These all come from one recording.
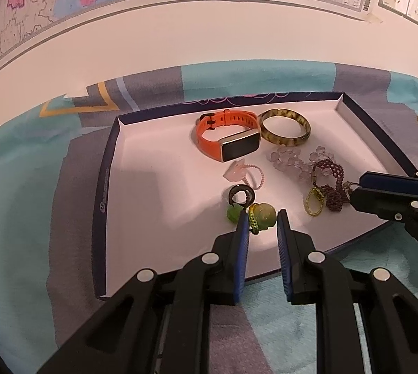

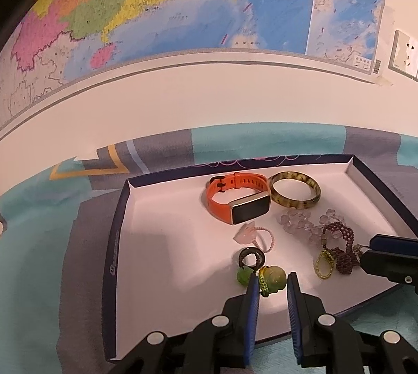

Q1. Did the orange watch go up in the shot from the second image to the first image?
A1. yes

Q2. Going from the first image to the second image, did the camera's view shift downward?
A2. no

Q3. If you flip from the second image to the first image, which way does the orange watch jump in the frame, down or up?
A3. up

